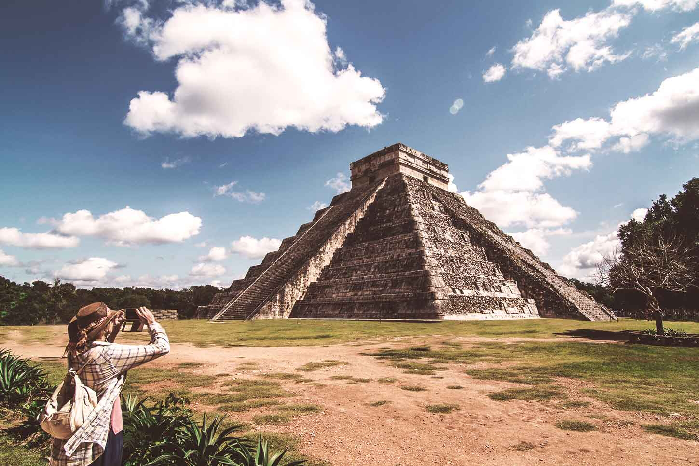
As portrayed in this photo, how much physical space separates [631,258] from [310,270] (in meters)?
16.3

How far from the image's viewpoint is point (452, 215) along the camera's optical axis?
88.0 feet

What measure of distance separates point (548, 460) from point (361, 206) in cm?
2447

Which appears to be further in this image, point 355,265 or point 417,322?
point 355,265

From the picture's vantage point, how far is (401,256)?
19922 millimetres

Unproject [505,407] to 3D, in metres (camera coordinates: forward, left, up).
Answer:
(4.96, -2.04, -2.27)

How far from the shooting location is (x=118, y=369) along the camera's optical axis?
2.44 meters

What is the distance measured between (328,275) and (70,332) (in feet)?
69.4

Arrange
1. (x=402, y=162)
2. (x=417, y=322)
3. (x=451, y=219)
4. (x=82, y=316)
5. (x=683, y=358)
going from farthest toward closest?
(x=402, y=162) > (x=451, y=219) > (x=417, y=322) > (x=683, y=358) > (x=82, y=316)

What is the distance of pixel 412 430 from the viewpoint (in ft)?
13.9

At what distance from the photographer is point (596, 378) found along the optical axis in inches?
248

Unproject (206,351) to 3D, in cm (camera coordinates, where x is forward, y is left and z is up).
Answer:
(1023, 385, -318)

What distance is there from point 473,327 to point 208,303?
36.4 meters

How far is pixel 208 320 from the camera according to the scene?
77.0ft

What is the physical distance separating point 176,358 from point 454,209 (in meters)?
23.2

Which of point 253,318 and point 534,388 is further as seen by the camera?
point 253,318

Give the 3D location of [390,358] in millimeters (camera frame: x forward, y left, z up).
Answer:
(8516, -907, -2814)

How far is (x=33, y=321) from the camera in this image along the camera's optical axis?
31.0 m

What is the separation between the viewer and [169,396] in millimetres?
3799

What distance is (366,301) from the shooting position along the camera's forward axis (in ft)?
62.8

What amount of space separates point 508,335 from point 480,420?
8.38 meters

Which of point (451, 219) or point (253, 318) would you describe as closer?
point (253, 318)

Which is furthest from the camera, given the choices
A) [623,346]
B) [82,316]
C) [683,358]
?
[623,346]
